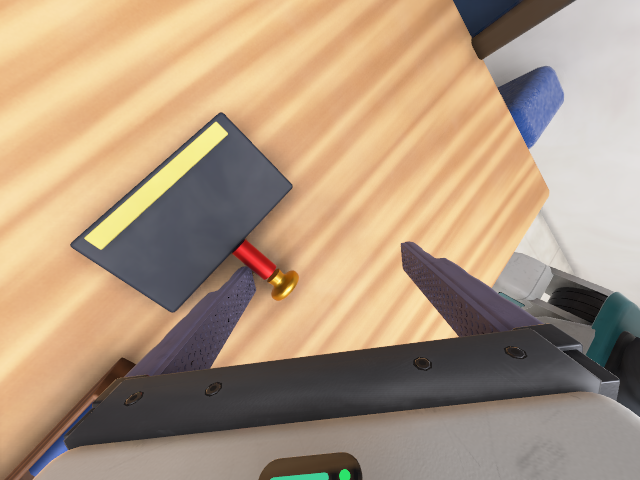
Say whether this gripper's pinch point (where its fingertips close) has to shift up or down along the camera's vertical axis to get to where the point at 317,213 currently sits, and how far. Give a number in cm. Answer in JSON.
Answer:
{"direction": "up", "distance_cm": 5.0}

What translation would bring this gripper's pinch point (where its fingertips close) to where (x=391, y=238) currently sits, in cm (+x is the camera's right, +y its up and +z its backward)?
(7.6, 2.5, -6.7)

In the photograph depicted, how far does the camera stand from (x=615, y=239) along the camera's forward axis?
1413 mm

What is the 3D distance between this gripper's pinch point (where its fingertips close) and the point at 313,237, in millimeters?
43

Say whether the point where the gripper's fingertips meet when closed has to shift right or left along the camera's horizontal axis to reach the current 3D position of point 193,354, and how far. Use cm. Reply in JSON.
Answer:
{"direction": "left", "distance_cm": 6.6}

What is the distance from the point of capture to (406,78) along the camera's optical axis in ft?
0.879

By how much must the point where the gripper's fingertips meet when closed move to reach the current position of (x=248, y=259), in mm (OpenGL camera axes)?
(-62, 8, 17)

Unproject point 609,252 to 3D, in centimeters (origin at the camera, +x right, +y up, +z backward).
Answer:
(180.5, -7.8, -149.8)

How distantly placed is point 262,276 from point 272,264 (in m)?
0.013

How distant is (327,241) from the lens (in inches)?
9.62

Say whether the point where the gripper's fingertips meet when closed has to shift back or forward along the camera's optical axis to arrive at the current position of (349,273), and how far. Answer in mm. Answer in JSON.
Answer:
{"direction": "forward", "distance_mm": 49}

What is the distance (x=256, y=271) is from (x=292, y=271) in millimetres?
31

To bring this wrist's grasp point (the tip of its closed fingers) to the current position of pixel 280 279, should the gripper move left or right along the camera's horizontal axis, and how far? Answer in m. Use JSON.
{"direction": "left", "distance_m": 0.038}

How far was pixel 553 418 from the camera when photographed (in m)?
0.046

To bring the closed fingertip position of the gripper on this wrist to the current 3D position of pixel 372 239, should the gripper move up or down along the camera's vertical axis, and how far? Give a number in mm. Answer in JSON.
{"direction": "up", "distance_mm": 24}

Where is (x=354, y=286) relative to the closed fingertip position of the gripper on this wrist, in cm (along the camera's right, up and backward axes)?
(3.2, -2.7, -5.3)

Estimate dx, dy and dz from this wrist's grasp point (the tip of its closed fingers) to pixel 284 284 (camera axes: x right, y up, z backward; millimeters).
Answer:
(-35, -13, 8)

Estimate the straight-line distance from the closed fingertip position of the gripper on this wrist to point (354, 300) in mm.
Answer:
76

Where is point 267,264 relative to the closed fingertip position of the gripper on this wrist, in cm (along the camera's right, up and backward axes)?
(-4.8, 0.4, 1.1)

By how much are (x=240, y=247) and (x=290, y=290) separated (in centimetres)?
5.3
